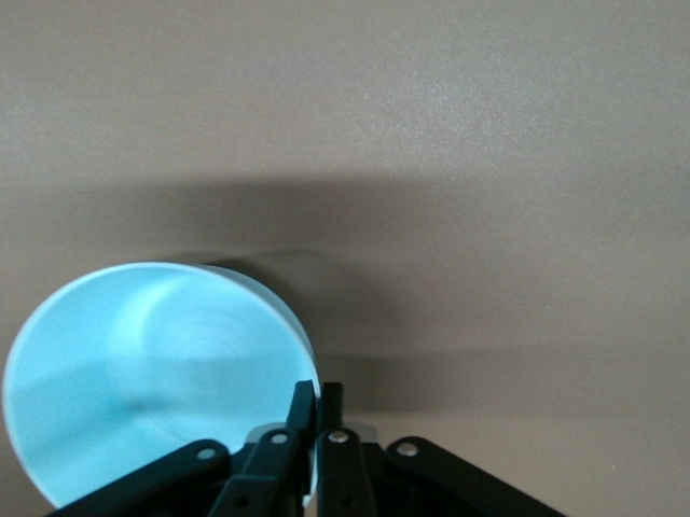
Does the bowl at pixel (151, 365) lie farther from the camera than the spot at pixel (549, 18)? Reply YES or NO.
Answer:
YES
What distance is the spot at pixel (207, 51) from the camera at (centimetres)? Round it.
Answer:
~16 cm
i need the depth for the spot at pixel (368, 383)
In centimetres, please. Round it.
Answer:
~19 cm
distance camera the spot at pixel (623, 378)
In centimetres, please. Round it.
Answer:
~18 cm
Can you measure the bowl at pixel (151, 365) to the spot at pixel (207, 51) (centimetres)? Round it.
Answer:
~14 cm
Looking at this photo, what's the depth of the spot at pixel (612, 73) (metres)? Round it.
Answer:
~0.16 m
